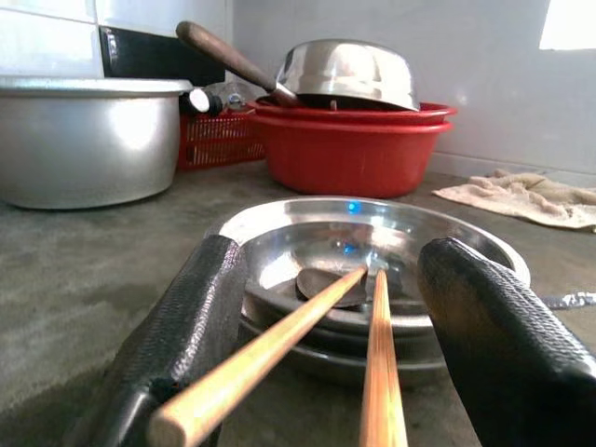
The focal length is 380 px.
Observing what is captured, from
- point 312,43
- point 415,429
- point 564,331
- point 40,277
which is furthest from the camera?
point 312,43

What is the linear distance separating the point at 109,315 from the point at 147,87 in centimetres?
22.9

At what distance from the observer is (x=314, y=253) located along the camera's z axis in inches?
9.73

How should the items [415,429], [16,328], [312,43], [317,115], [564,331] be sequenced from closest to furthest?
[564,331] → [415,429] → [16,328] → [317,115] → [312,43]

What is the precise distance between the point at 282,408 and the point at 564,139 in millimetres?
559

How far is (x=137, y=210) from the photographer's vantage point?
38.9cm

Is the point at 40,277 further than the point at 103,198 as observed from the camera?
No

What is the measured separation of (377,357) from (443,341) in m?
0.016

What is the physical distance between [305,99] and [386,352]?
1.232 feet

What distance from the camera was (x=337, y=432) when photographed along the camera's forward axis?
0.489 ft

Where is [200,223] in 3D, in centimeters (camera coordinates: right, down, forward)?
(-9.6, 0.4, 36.4)

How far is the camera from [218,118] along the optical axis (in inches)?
22.40

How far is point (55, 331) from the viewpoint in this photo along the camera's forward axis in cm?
20.0

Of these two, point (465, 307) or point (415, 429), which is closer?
point (465, 307)

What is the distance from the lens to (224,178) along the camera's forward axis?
0.543 meters

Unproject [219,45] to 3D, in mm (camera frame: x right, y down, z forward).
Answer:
(-63, -136, 293)

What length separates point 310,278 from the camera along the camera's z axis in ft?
0.739

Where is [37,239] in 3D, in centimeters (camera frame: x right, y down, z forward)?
(-21.8, 1.7, 30.9)

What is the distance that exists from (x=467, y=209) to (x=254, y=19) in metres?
0.637

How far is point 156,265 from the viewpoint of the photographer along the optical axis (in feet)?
0.909

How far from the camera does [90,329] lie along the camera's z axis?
20.3 centimetres

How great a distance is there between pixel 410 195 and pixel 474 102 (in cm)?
21.4

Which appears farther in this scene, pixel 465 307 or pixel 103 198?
pixel 103 198
